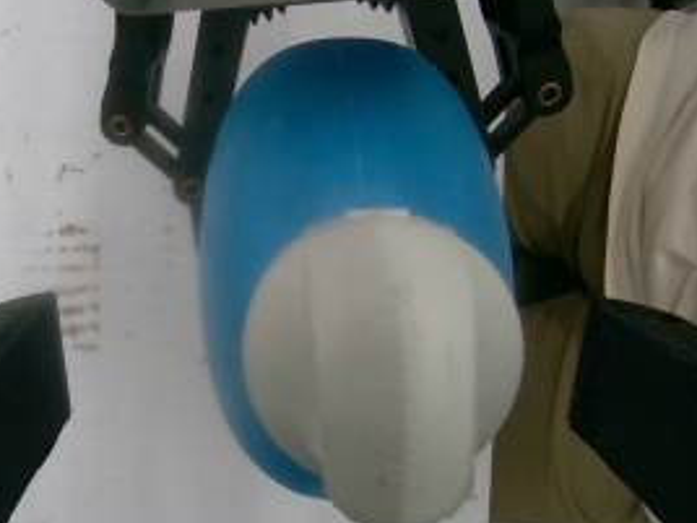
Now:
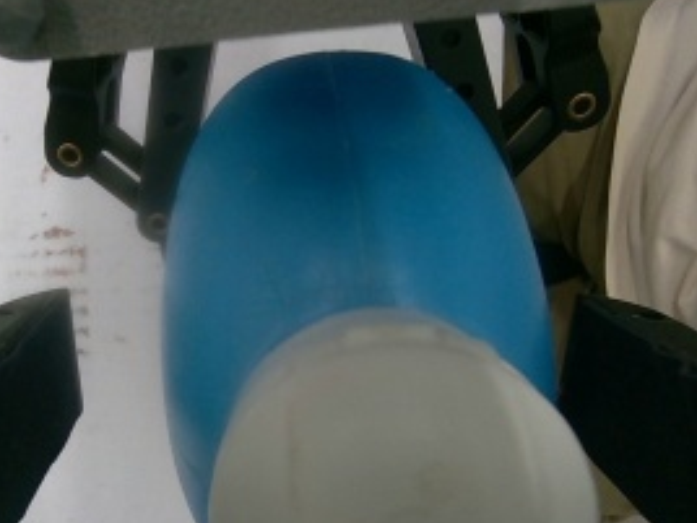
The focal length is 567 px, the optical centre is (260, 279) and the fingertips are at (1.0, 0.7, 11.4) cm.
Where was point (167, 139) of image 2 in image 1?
[203, 113]
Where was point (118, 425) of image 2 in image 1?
[123, 419]
